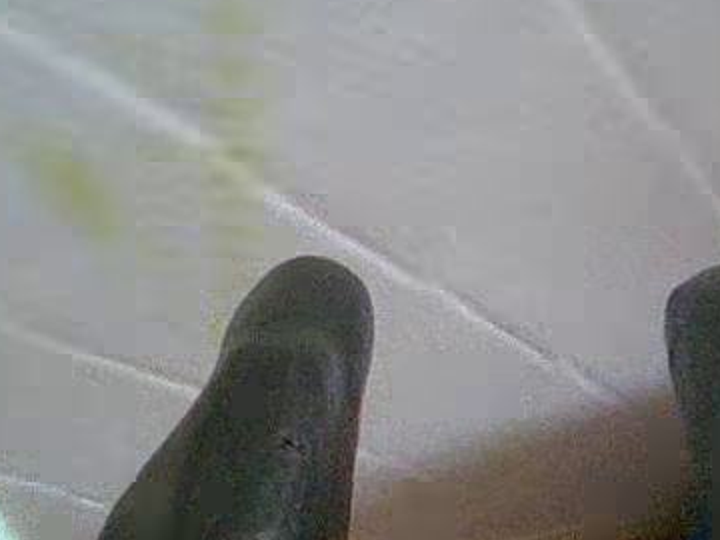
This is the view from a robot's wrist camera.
**Question:** The spot at pixel 431,71 is less than 40 cm from camera, true? Reply YES or NO.
**Answer:** YES.

**Question:** Give the depth of the spot at pixel 565,249 relative to the camera. Tell me briefly.
**Answer:** 33.6 cm from the camera.

**Question:** how far away is the spot at pixel 423,239 from the camera in this shot
Tell me briefly.
**Answer:** About 32.3 cm.

**Question:** How far away does the spot at pixel 21,75 sit from the point where this was shot? Tell me briefly.
**Answer:** Estimated at 24.9 cm.

**Question:** how much farther is the spot at pixel 51,49 compared to the spot at pixel 355,373
Tell me briefly.
**Answer:** Around 15.6 cm deeper.

**Question:** Say how far the spot at pixel 423,239 is from the spot at pixel 21,75. Tell me briefly.
**Answer:** Straight line: 15.1 cm.

**Question:** Camera distance of the spot at pixel 585,267? Tell me briefly.
**Answer:** Close to 34.9 cm.

